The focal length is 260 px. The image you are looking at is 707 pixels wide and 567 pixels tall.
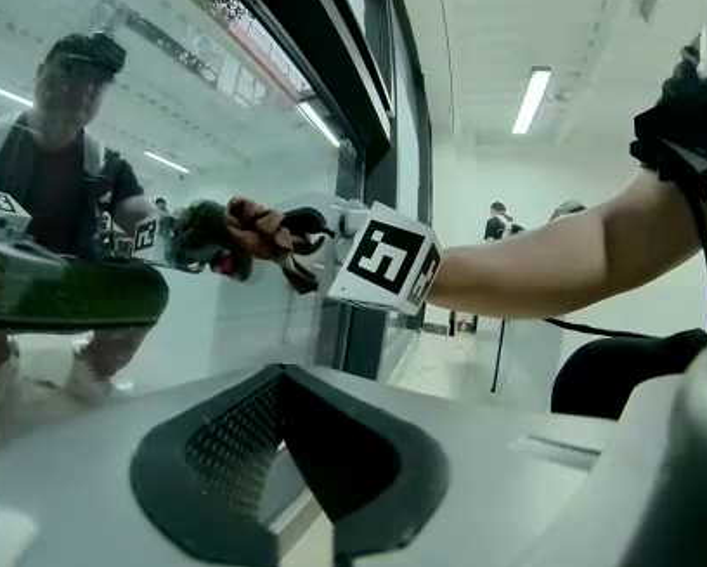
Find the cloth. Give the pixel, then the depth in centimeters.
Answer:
(253, 228), 24.7 centimeters

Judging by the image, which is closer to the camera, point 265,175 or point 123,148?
point 123,148

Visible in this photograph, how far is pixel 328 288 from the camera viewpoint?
0.26m

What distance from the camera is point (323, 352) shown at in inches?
27.69

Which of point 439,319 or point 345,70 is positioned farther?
point 439,319

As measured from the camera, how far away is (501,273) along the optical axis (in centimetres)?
27.7

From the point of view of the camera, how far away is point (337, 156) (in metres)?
0.64

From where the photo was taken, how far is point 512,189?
3007mm

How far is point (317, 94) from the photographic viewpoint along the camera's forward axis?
1.569 feet

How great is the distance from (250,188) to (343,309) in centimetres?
43.0

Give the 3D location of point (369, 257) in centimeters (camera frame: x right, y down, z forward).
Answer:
(1.4, -2.1, 21.7)

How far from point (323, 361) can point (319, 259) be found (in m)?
0.51

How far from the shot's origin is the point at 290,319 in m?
0.56

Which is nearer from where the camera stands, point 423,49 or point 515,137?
point 423,49

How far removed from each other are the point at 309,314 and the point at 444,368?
1.41 m

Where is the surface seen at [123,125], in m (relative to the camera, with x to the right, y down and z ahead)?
(-0.254, -0.176, 0.187)

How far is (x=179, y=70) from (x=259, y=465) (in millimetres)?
427

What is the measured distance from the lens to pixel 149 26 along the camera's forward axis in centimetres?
16.5
